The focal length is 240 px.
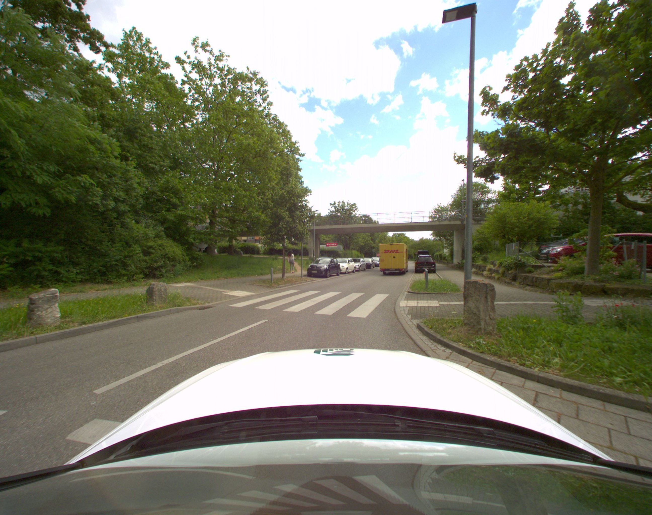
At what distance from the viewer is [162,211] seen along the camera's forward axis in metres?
12.4

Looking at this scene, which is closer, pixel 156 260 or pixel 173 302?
pixel 173 302

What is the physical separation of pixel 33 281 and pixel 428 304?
43.2ft

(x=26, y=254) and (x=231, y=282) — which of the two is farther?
(x=231, y=282)

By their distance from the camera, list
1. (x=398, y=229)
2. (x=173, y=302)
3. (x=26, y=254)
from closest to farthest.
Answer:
(x=173, y=302) < (x=26, y=254) < (x=398, y=229)

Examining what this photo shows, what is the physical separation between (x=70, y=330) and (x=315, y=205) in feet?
38.5

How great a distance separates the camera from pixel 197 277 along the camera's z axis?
41.8 feet

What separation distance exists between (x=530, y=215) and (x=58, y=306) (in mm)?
22781

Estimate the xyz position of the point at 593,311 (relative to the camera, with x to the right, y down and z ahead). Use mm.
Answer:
(4626, 968, 4292)

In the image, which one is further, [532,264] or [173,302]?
[532,264]

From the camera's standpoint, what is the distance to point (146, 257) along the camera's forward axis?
11078 mm

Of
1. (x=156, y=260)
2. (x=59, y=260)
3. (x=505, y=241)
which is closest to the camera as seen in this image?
(x=59, y=260)

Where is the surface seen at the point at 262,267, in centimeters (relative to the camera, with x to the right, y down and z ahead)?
(-529, 92, 1899)

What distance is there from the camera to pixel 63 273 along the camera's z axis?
9.27 metres

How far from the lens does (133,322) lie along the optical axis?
566 cm

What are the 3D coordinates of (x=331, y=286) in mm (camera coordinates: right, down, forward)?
(57, 1523, 12365)

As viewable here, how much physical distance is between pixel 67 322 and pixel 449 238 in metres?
40.8

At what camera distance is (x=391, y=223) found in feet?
94.4

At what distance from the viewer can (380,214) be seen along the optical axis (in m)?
29.2

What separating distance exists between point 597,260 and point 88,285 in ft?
57.4

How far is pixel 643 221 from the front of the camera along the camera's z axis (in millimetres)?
19942

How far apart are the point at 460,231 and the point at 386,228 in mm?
9236

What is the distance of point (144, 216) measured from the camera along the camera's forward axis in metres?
12.5
